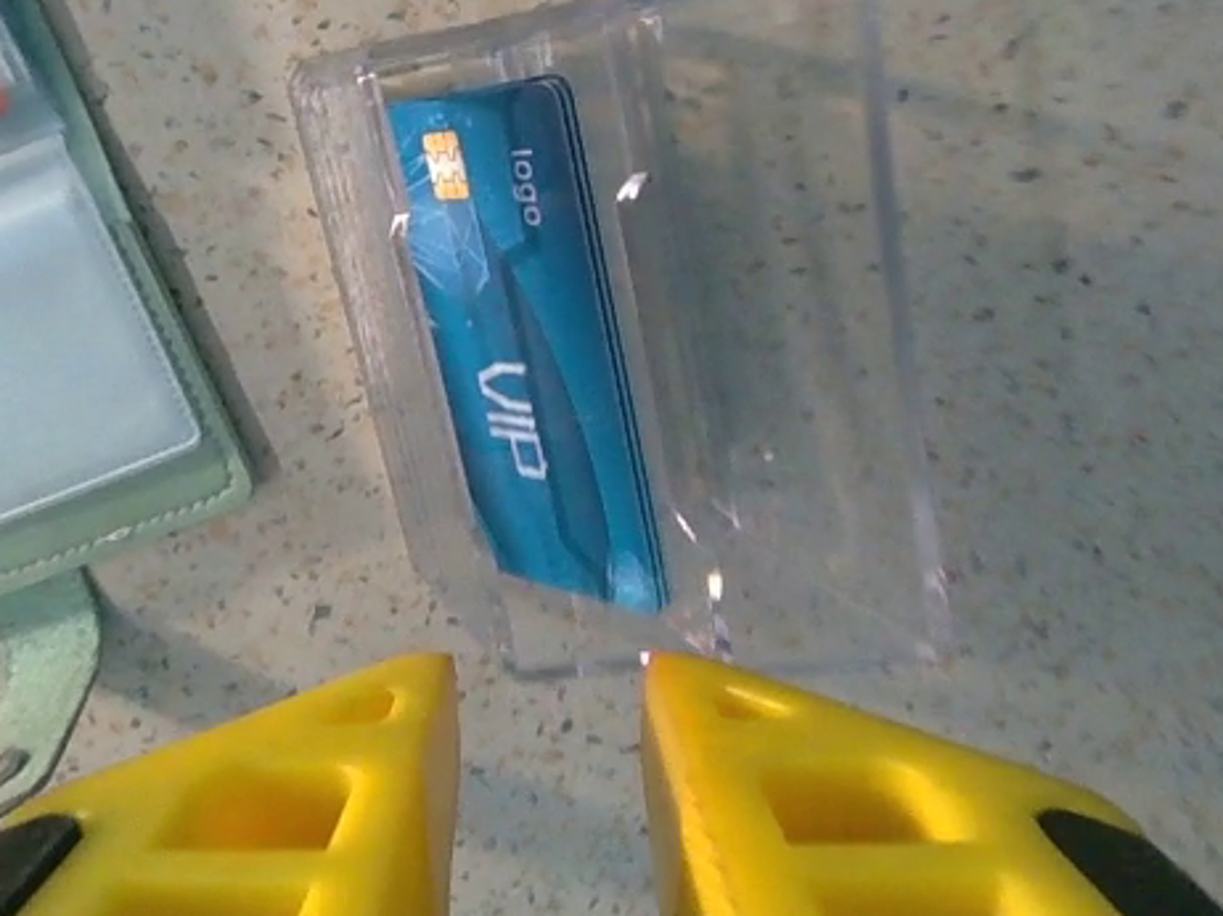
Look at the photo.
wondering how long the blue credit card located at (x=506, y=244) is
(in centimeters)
8.5
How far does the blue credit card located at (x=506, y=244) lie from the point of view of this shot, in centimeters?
16.1
